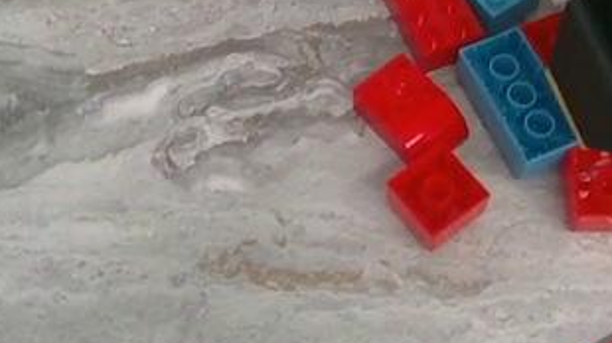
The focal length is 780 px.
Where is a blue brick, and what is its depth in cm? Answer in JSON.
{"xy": [500, 73], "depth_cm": 36.3}
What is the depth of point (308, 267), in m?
0.338
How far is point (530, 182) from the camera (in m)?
0.349
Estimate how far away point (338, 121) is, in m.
0.373
